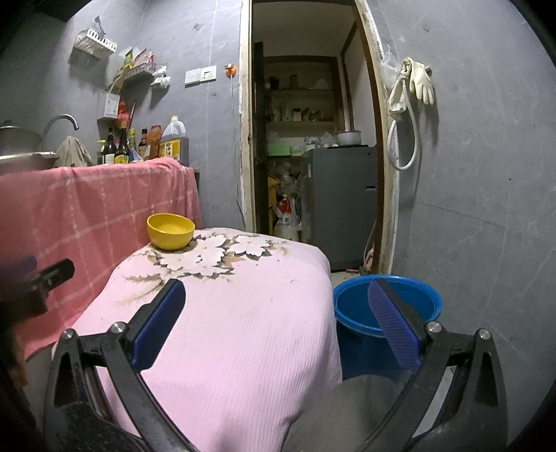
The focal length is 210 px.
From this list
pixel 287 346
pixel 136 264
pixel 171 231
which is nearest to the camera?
pixel 287 346

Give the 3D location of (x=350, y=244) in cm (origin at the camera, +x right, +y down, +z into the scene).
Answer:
(51.8, 16.0, 139.0)

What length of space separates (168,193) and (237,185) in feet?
1.226

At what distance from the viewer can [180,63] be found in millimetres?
841

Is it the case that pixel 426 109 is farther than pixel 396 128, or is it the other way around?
pixel 396 128

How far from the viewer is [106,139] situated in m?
0.823

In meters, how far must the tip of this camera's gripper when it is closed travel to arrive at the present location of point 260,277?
0.299

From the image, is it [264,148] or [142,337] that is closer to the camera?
[142,337]

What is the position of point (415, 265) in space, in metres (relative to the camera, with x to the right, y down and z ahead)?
(0.711, 0.223, 0.886)

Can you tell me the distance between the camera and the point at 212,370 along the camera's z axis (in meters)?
0.190

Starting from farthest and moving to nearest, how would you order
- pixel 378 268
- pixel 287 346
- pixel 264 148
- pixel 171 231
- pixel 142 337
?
pixel 264 148 > pixel 378 268 > pixel 171 231 > pixel 287 346 > pixel 142 337

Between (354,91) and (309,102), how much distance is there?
542mm

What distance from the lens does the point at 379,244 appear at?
1062 mm

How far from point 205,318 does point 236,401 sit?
0.475 feet

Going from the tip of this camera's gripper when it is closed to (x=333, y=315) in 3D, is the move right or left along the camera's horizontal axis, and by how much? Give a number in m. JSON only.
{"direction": "right", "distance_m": 0.104}

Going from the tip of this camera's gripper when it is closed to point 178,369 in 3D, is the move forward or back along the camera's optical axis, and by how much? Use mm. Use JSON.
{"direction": "forward", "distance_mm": 52}

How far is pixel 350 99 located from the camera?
1798 mm

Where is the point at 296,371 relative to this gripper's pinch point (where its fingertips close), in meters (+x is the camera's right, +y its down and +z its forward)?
(0.025, 0.142, 0.078)

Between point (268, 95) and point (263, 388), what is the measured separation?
7.852ft

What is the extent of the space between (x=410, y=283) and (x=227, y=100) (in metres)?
1.038

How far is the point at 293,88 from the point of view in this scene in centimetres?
198.2

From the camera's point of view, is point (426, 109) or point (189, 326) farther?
point (426, 109)

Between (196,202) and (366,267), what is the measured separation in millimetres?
1129

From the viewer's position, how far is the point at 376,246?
3.643 ft

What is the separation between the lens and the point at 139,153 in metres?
0.886

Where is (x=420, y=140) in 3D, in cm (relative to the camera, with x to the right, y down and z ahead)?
(69.2, -38.1, 78.2)

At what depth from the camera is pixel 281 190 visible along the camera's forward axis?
1949 mm
